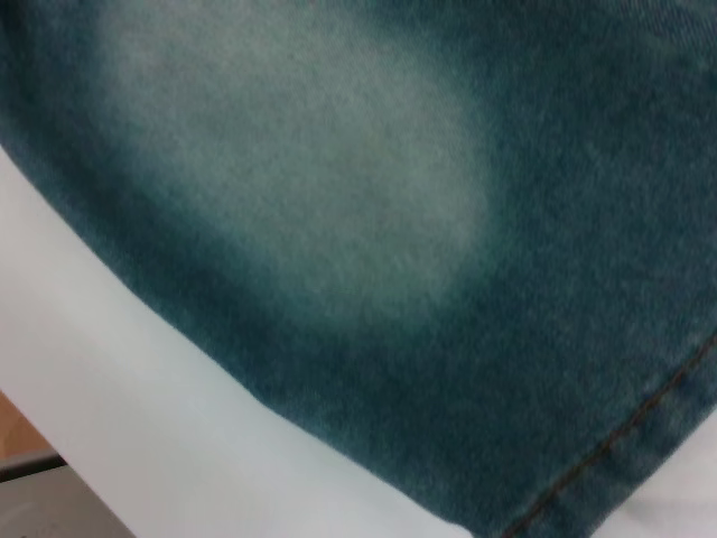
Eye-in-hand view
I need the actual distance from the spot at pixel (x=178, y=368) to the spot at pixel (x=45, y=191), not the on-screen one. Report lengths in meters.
0.083

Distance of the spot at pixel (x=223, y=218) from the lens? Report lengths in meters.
0.249

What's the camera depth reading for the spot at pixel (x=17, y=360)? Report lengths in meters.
0.281

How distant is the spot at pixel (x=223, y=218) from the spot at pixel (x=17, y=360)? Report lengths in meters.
0.112

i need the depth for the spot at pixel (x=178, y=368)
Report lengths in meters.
0.257

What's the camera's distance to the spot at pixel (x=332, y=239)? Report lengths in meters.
0.235

